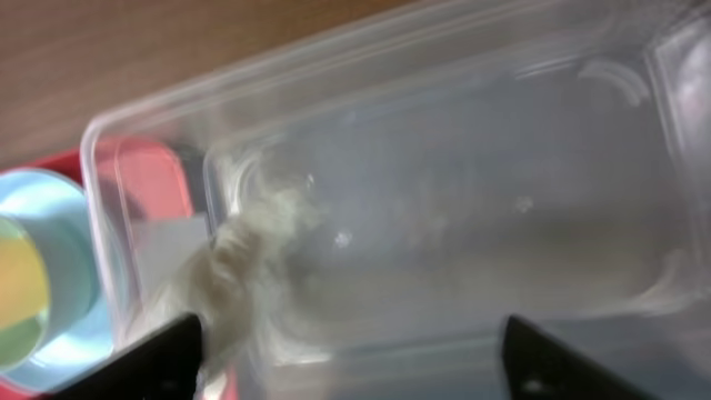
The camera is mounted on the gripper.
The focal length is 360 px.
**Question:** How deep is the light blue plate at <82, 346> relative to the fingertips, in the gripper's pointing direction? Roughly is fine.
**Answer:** Looks like 14 cm.

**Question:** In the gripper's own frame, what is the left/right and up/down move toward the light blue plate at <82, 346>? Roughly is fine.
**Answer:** It's 22 cm left and 16 cm down.

